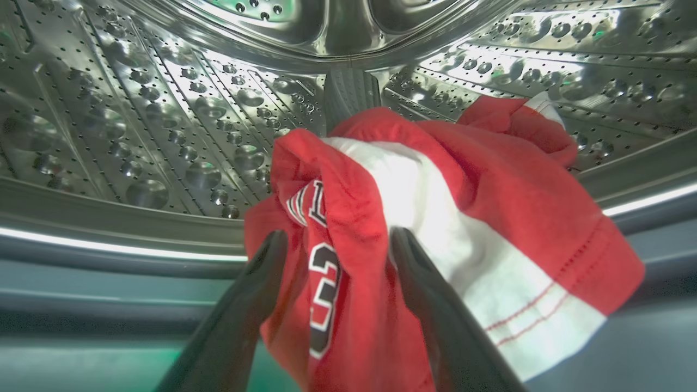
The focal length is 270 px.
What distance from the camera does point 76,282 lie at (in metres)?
0.097

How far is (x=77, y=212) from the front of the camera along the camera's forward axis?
107mm

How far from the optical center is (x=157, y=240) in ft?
0.360

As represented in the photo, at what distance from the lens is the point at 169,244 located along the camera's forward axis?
0.110 m

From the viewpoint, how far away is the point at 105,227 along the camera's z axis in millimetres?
107

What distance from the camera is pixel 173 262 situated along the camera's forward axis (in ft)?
0.356

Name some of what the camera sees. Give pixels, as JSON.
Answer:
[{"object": "steel drum", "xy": [164, 109]}]

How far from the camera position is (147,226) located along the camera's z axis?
4.44 inches

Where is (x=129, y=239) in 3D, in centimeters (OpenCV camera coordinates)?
(-9.3, 1.2, 10.7)

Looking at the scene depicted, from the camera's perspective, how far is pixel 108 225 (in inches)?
4.23
